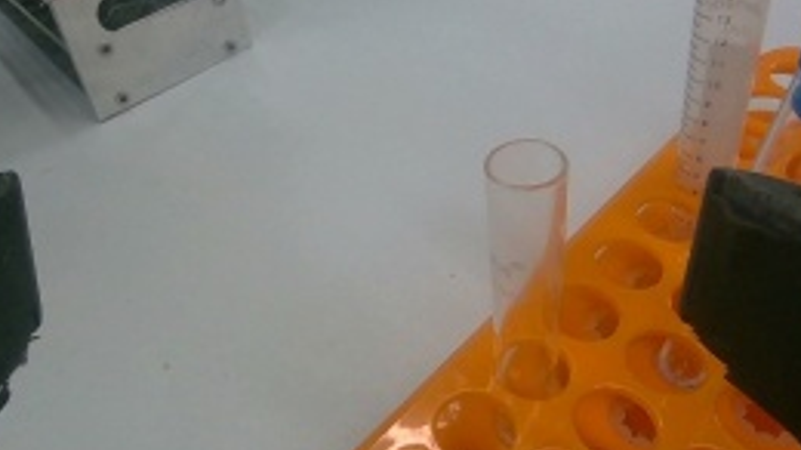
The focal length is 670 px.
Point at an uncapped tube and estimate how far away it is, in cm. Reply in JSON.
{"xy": [525, 248], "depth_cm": 13.0}
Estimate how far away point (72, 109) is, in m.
0.38
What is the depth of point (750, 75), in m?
0.17
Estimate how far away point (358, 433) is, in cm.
21.3
